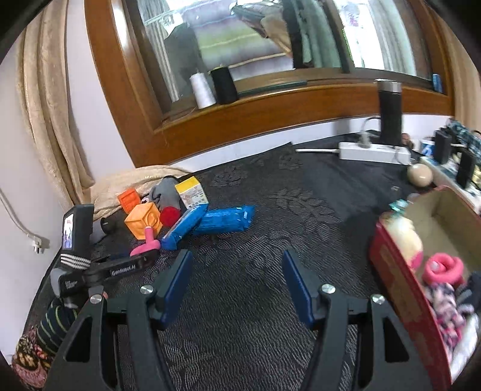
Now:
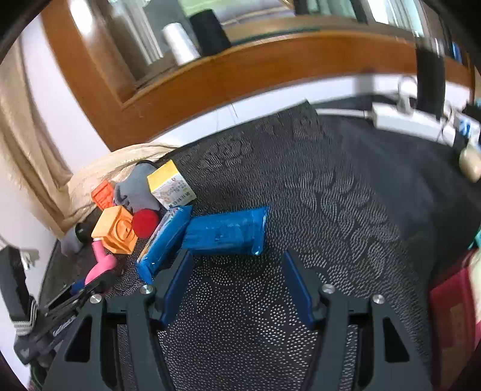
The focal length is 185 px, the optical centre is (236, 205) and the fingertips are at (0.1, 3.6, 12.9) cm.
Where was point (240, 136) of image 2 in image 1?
[240, 166]
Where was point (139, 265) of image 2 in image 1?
[166, 239]
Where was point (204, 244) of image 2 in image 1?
[215, 223]
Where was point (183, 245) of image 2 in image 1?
[200, 225]
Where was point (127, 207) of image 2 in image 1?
[156, 205]
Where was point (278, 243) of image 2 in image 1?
[260, 226]
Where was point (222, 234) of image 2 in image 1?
[227, 218]
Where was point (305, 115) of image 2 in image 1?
[288, 153]
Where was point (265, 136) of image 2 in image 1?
[258, 167]
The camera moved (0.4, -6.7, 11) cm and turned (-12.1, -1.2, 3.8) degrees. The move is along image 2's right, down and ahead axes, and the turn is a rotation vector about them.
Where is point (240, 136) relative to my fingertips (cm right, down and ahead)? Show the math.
In image 1: (240, 166)
Lens distortion: too large to triangulate
Depth by eye ~ 31.5 cm
Right of the camera ~ 0.8 cm
Down from the camera ~ -12.3 cm
From the fingertips = (right, down, depth) - fingertips = (0.8, -12.3, 31.5) - (0.1, 3.6, 12.9) = (0.7, -15.9, 18.6) cm
If I closed now, would that point be between the fingertips? no
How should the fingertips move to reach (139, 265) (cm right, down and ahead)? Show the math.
In image 1: (166, 239)
Lens distortion: too large to triangulate
Depth by eye ~ 17.3 cm
Right of the camera ~ -10.5 cm
Down from the camera ~ 6.5 cm
From the fingertips = (right, down, depth) - fingertips = (-10.5, 6.5, 17.3) - (0.1, 3.6, 12.9) = (-10.6, 2.9, 4.4) cm
If I closed now, would that point be between the fingertips? no
